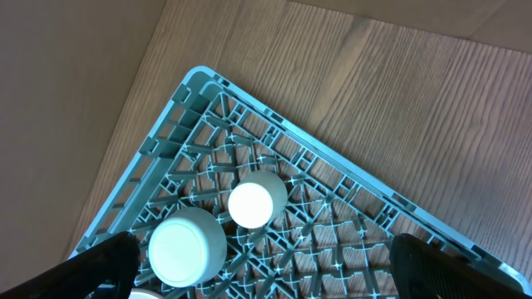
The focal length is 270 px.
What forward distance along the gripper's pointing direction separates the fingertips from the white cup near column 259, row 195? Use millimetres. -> 204 mm
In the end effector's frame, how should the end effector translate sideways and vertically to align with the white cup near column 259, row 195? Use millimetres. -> left 6 mm and down 118 mm
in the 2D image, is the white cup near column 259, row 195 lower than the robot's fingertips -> no
